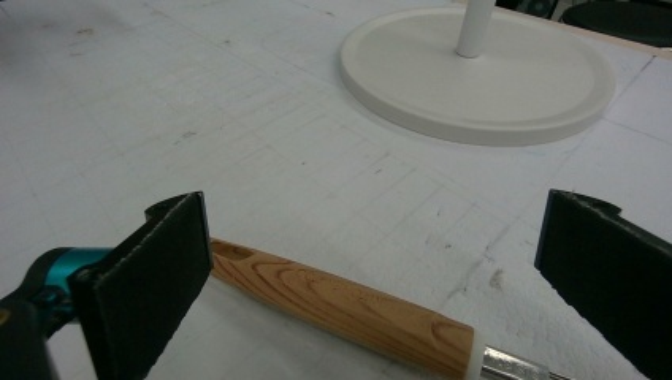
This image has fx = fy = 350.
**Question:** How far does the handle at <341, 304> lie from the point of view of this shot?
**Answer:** around 12.5 cm

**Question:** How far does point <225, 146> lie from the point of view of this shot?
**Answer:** around 21.4 cm

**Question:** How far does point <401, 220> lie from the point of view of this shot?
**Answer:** around 16.9 cm

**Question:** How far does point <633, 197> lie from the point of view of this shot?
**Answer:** around 17.5 cm

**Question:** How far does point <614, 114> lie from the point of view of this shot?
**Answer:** around 23.2 cm

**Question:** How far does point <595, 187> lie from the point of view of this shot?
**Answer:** around 18.0 cm

